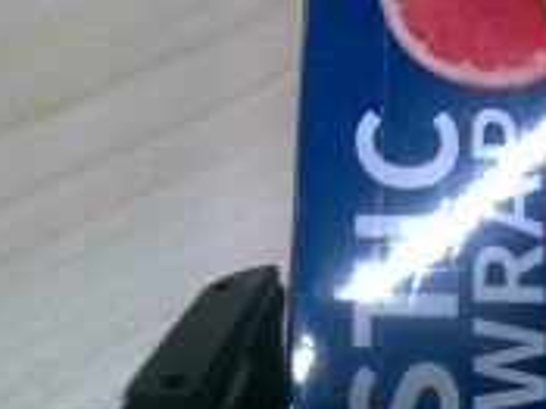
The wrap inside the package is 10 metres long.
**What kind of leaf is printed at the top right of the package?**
Not a leaf, a citrus slice.

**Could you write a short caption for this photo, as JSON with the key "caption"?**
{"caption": "A shiny printed package lies on a wood-grain surface beside a gripper finger."}

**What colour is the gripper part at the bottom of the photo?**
The gripper part is black.

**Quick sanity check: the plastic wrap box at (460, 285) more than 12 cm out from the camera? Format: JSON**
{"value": false}

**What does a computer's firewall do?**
Filters network traffic to block unwanted connections.

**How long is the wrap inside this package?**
The wrap is 10 metres long.

